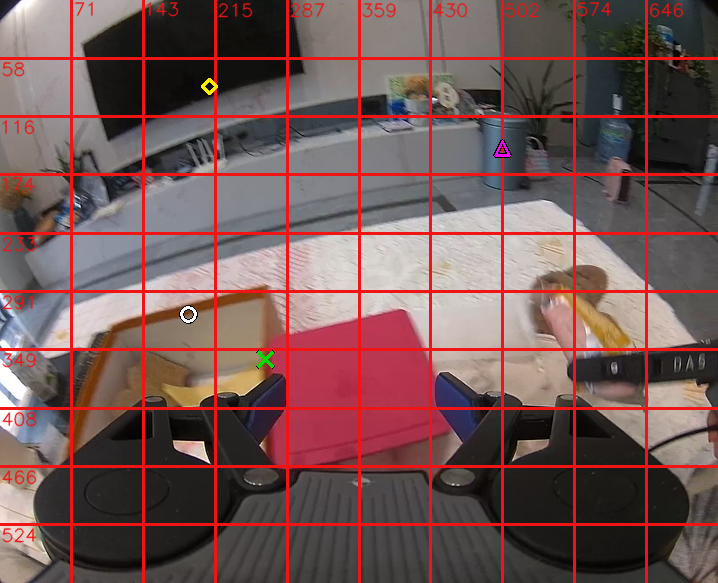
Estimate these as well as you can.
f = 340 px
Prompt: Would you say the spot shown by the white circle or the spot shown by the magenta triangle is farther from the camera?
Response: The spot shown by the magenta triangle.

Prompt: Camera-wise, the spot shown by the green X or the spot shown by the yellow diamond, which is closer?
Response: The spot shown by the green X.

